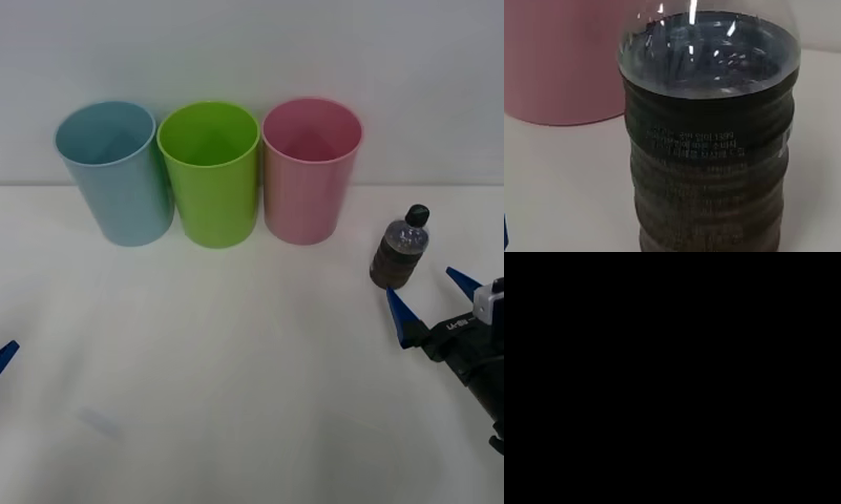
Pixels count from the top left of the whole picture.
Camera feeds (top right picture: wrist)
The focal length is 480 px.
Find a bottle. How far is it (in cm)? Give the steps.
Location: (709, 104)
Endpoints: (624, 85), (794, 85)
Apparent span = 794 - 624 = 170 px
True span: about 6.1 cm
Distance from the camera = focal length * true span / apparent span = 480 * 6.1 / 170 = 17.2 cm
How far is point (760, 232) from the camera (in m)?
0.20
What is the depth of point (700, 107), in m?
0.16
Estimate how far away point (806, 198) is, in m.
0.27
